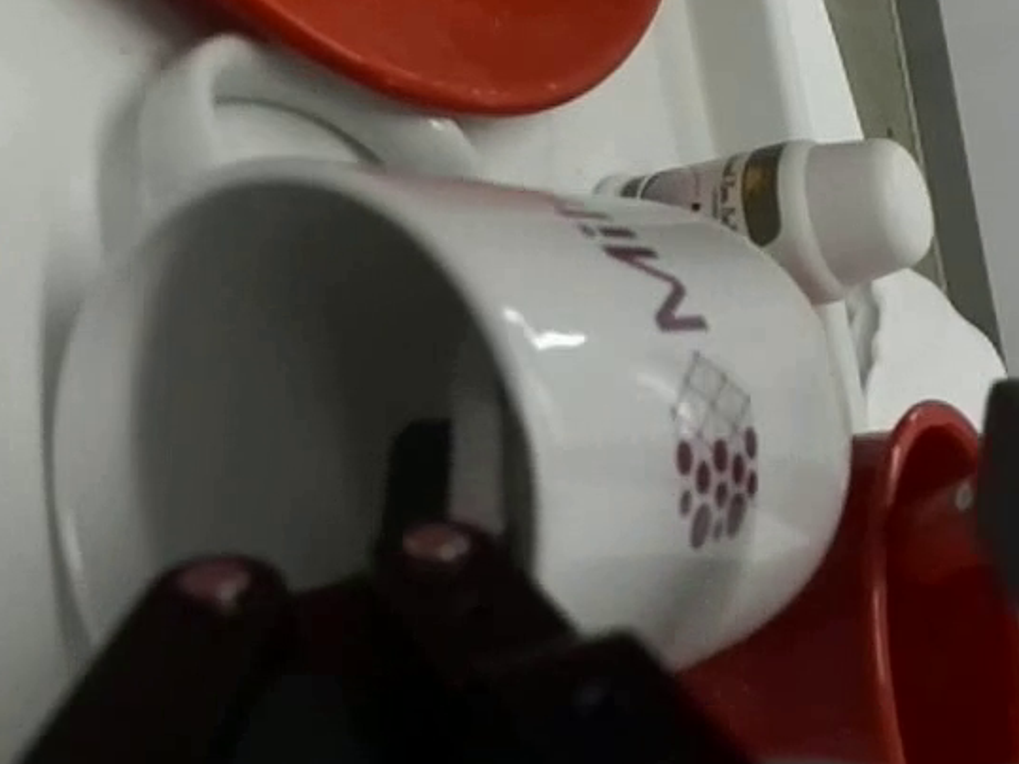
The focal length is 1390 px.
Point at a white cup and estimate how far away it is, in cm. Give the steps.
Position in the image: (346, 303)
Edge pixels: (59, 394), (849, 427)
Size in the image = √((849 − 59)² + (427 − 394)²) = 791 px
Actual size ≈ 11.1 cm
Distance from the camera = focal length × actual size / size in the image = 1390 × 11.1 / 791 = 19.5 cm
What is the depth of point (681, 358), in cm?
16.9
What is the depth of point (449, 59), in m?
0.251
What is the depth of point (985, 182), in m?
3.042
